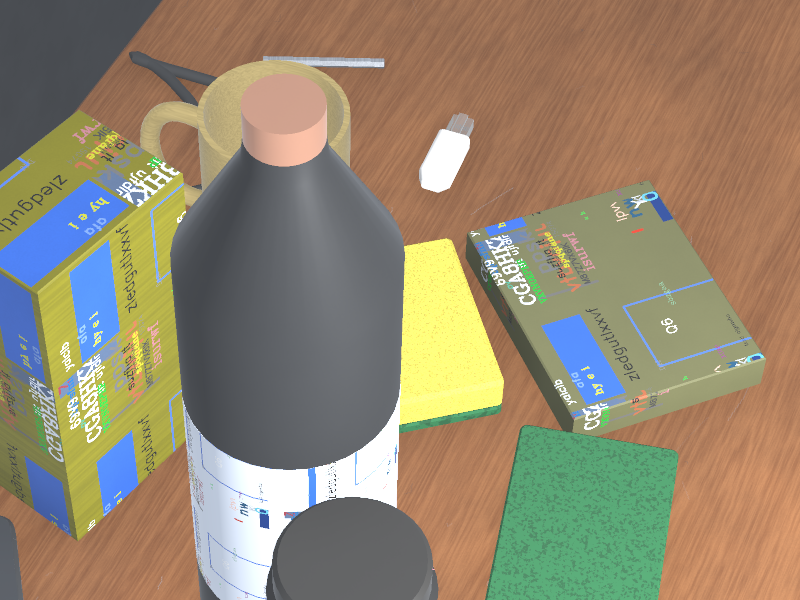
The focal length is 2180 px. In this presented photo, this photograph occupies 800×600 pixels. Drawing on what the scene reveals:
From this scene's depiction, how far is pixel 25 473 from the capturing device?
997mm

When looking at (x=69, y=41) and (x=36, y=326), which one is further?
(x=69, y=41)

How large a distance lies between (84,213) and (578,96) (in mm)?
389

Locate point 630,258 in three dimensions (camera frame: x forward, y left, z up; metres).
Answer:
(1.101, -0.117, 0.021)

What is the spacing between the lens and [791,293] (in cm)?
111.5

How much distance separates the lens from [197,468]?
0.882 metres

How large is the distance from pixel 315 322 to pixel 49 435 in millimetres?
213

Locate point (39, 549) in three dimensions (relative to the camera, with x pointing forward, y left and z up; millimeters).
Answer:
(1005, 166, -115)

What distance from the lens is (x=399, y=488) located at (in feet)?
3.383

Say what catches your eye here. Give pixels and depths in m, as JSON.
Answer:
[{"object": "bottle", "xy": [284, 337], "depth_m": 0.786}]

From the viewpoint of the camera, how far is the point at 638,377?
1.051 meters

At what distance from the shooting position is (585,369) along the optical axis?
1.054 meters

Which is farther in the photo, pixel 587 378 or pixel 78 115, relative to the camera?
pixel 587 378

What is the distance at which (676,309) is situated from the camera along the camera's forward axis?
107.9cm

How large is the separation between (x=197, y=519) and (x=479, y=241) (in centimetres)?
25.7

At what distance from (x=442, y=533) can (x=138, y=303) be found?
7.32 inches

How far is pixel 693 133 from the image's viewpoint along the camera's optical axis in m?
1.188

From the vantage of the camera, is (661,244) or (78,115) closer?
(78,115)
